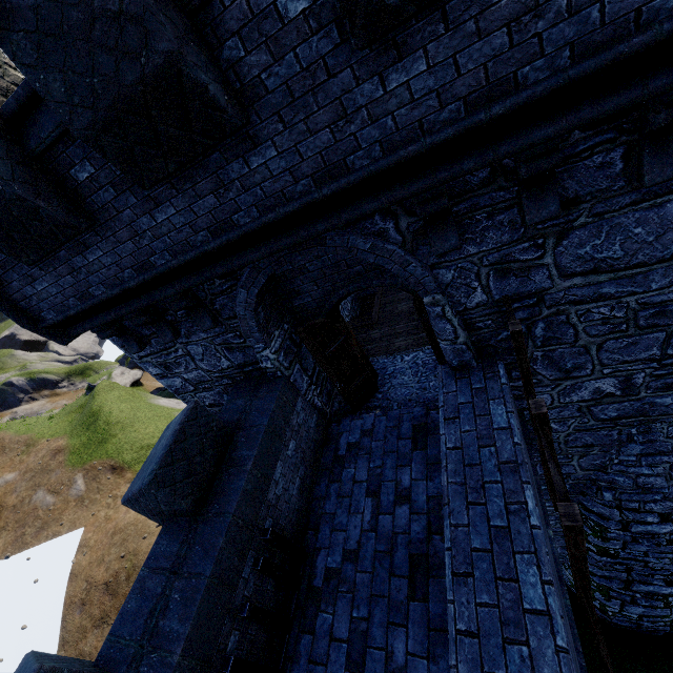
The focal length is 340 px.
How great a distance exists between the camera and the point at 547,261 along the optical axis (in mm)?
4035

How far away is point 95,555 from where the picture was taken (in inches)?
760

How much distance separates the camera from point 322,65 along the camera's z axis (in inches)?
109

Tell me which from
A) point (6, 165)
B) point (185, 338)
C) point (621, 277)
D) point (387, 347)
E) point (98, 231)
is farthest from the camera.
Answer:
point (387, 347)

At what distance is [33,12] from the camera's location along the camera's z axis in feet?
8.02

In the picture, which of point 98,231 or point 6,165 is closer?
point 6,165

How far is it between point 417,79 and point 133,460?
95.6ft

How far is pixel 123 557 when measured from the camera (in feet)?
60.6

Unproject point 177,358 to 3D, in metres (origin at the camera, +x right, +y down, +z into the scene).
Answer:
(-3.21, 0.43, 6.79)

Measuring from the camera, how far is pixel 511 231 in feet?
12.7

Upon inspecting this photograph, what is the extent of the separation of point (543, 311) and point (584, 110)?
246 centimetres

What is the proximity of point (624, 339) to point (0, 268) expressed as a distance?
362 inches

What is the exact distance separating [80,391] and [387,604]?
46.4 m

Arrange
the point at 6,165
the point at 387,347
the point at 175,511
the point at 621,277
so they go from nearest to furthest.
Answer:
1. the point at 6,165
2. the point at 621,277
3. the point at 175,511
4. the point at 387,347

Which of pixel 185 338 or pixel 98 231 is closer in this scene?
pixel 98 231

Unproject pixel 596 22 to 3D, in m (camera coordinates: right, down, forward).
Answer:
(1.80, -2.17, 2.33)

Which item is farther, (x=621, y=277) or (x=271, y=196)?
(x=621, y=277)

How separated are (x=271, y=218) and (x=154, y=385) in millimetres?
38857

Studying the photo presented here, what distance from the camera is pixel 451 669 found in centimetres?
302

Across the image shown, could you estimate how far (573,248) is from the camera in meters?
3.88

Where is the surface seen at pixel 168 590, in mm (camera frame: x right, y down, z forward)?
(-2064, 3125, 4141)

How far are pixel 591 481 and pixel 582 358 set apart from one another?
3885 millimetres

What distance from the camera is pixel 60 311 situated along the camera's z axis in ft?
18.6
